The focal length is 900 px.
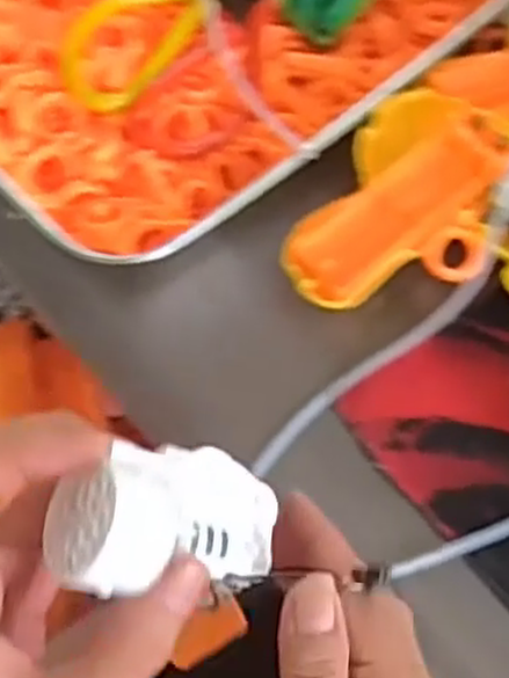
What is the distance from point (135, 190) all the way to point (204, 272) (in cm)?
5.0

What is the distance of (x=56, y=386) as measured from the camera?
0.55 meters

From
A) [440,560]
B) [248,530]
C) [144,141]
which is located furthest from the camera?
[144,141]

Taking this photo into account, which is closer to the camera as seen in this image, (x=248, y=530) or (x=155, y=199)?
(x=248, y=530)

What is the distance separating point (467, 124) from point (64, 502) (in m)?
0.27

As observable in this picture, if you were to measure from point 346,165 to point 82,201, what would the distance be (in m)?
0.12

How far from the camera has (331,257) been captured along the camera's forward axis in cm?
40.6

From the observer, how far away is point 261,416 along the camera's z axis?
40.7 cm

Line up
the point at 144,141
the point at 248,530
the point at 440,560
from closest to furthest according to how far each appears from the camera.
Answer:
the point at 248,530 < the point at 440,560 < the point at 144,141

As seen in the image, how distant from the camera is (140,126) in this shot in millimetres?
420

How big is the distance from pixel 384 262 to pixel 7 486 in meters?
0.22

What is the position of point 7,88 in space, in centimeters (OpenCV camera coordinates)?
(-11.1, -11.3, 41.6)

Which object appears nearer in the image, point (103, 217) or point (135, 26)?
point (103, 217)

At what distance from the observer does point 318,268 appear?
404 millimetres

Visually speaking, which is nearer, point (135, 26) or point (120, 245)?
point (120, 245)

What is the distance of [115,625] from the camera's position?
0.24m

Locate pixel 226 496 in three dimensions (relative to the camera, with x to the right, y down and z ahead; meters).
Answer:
(-0.008, 0.047, 0.269)

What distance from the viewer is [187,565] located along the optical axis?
0.24 meters

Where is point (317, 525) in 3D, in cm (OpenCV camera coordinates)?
(2.1, 6.3, 30.1)

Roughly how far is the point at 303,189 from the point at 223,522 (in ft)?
0.68

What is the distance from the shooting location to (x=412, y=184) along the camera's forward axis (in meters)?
0.42

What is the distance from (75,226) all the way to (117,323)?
0.162 feet

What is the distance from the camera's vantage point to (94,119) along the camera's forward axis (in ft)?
1.38
